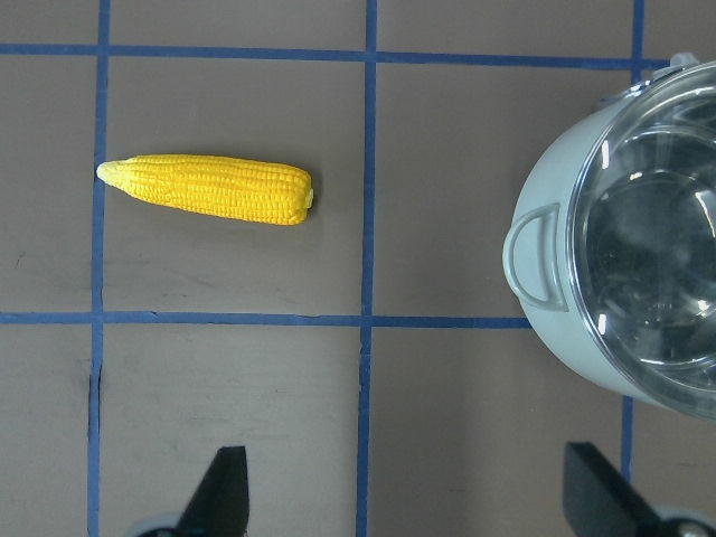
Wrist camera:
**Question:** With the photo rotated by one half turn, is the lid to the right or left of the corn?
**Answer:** left

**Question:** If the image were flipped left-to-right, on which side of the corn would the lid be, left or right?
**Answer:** left

